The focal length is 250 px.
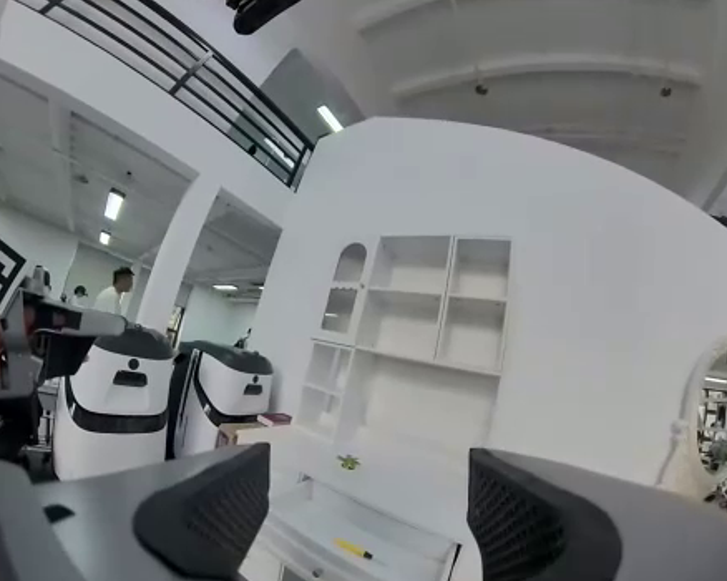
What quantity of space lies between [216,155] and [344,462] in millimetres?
2507

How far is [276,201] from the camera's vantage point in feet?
8.248

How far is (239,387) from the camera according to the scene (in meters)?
1.400

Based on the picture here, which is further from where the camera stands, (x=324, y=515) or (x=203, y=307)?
(x=203, y=307)

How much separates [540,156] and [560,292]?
3.221ft

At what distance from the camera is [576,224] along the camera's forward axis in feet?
3.718

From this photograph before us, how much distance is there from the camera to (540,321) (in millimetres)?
1069

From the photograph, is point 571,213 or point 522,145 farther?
point 522,145

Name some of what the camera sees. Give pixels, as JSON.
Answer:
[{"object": "pulled-out drawer", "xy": [336, 580]}]

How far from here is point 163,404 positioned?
1.014 metres

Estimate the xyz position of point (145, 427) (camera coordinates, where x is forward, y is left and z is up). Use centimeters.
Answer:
(87.4, 108.4, -62.8)

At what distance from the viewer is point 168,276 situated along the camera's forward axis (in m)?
1.665

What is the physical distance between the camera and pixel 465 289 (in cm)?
132.8

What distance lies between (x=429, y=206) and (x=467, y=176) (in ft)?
1.124

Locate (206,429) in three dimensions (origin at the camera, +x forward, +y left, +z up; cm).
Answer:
(121.0, 95.7, -80.4)

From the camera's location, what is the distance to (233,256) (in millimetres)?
4187

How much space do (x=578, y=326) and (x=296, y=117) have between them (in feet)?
19.380

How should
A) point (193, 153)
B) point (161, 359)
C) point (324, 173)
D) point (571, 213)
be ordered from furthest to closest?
point (324, 173) > point (193, 153) > point (571, 213) > point (161, 359)
